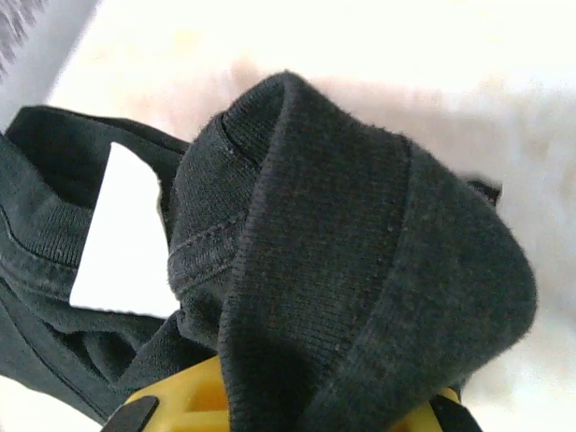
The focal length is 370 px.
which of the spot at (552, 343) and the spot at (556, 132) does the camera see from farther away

the spot at (556, 132)

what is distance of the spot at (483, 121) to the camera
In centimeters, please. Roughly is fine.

22 cm

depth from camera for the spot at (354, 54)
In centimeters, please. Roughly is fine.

28 cm

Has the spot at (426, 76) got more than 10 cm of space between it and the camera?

yes

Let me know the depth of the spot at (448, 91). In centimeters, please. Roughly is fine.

24 cm

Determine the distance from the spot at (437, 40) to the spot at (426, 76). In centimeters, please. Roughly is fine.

3 cm

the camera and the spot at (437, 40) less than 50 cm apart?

yes

